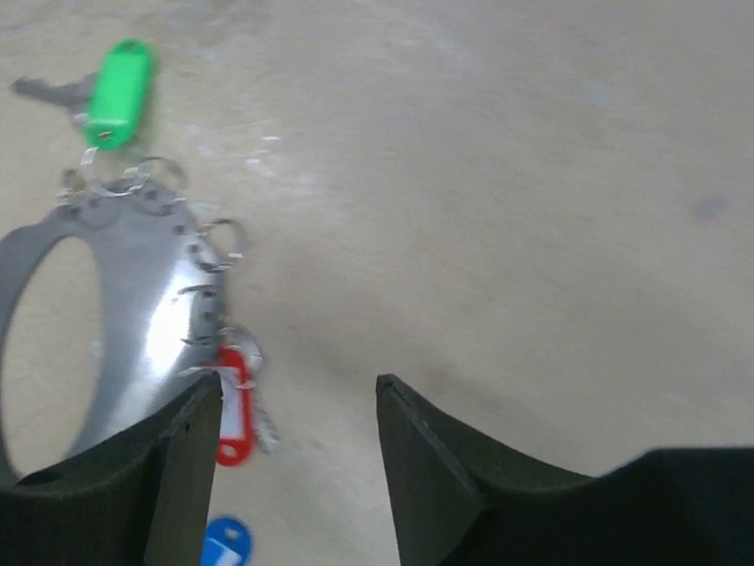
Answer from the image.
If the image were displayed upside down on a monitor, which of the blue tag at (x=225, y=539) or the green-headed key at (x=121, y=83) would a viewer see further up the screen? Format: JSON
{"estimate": "the blue tag"}

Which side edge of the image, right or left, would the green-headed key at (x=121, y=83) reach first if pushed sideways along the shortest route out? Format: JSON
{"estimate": "left"}

